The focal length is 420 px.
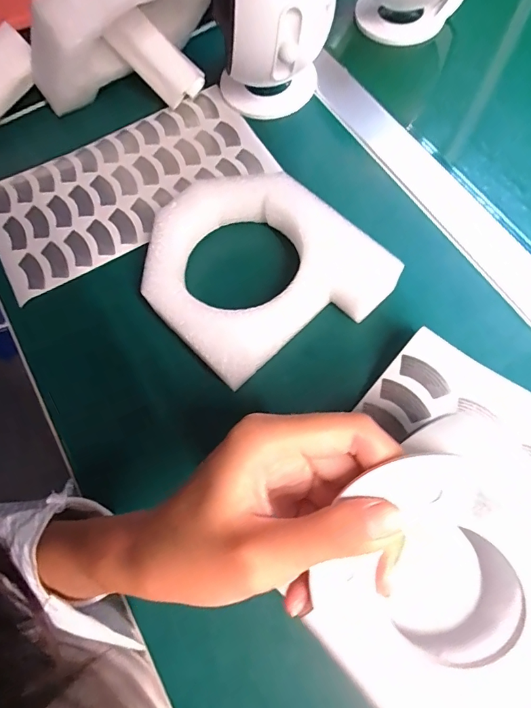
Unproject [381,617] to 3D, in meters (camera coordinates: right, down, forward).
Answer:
(0.044, 0.099, 0.159)

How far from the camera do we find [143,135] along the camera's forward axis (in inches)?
15.70

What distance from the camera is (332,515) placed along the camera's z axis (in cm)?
14.7

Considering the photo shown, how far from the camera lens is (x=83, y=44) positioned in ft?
1.054

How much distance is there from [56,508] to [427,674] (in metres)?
0.217

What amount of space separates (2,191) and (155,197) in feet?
0.468

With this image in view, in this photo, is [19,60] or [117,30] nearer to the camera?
[117,30]

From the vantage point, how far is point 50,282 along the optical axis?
1.159ft

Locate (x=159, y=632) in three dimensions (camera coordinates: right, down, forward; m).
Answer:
(-0.066, 0.173, 0.261)

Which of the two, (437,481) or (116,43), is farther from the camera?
(116,43)

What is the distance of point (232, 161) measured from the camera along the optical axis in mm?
385

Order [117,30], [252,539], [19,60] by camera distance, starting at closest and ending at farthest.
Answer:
[252,539], [117,30], [19,60]

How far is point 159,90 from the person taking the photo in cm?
38.8

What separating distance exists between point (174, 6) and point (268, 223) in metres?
0.181

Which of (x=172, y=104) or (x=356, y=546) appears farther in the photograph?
(x=172, y=104)

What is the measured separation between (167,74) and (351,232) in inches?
8.83

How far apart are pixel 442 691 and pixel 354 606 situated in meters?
0.038

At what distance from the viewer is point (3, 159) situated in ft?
1.381

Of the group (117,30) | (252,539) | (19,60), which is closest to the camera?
(252,539)

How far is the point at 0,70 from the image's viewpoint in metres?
0.369

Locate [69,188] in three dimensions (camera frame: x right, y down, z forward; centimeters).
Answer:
(-17.7, -15.0, 38.1)

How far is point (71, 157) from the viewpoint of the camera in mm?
399

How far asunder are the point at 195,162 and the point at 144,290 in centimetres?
15.1
